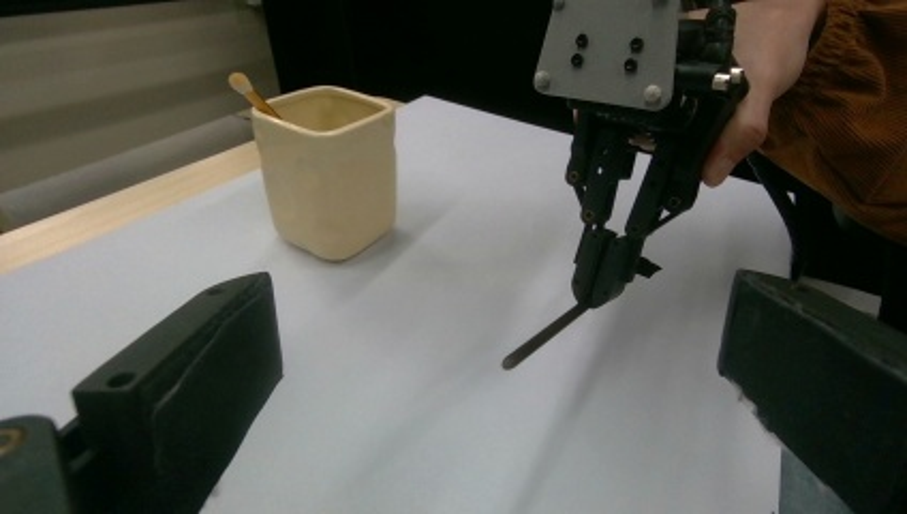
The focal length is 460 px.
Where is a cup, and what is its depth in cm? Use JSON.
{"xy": [324, 174], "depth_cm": 31.5}
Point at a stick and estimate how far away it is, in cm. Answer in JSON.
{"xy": [253, 95], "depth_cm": 31.5}
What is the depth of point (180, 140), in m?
1.465
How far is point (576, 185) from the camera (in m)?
0.248
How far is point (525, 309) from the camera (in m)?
0.340
